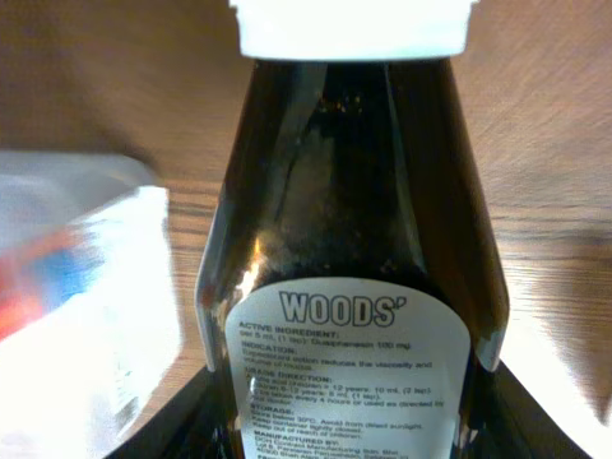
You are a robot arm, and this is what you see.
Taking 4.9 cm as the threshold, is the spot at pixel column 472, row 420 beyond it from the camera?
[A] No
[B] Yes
B
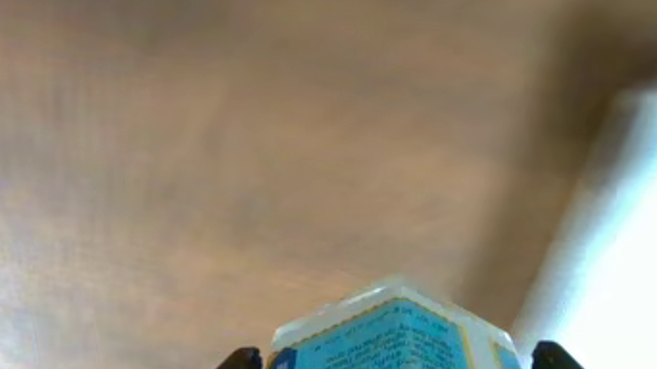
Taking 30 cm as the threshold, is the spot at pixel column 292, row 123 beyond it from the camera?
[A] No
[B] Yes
A
